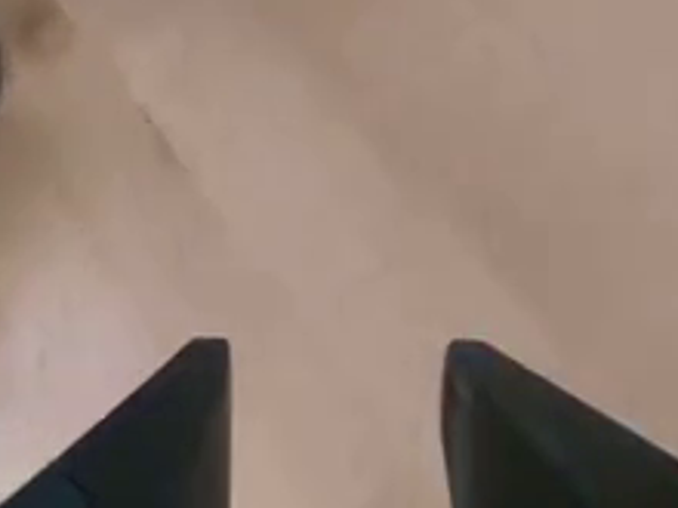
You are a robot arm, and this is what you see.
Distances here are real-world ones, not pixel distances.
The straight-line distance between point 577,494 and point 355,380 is 194 millimetres.
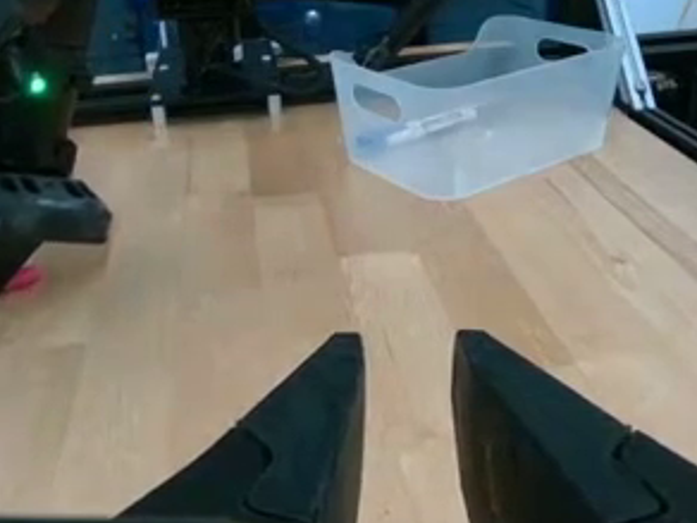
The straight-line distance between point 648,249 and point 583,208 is 64 millimetres.
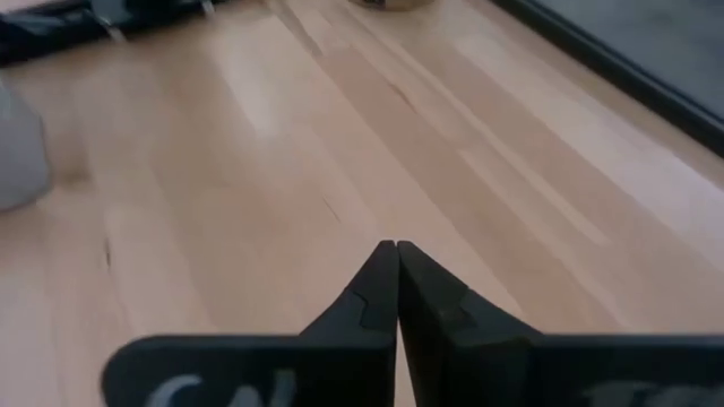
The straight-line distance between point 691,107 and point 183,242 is 475 millimetres.
